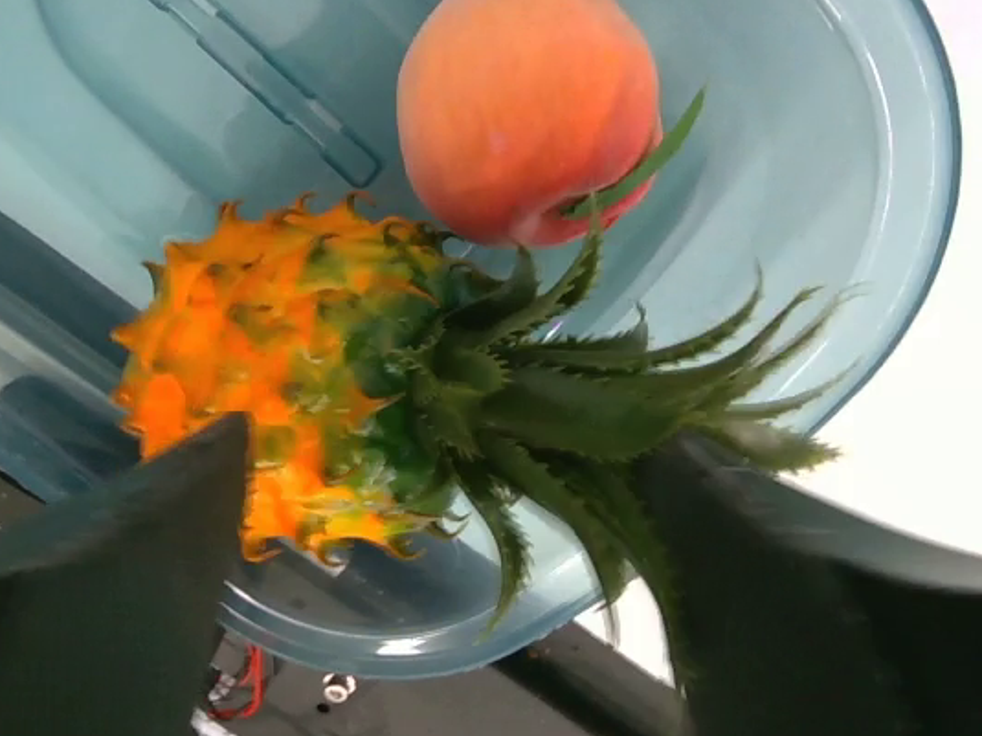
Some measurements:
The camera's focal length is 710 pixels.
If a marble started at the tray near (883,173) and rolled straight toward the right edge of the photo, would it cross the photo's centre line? No
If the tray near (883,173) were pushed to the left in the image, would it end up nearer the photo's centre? Yes
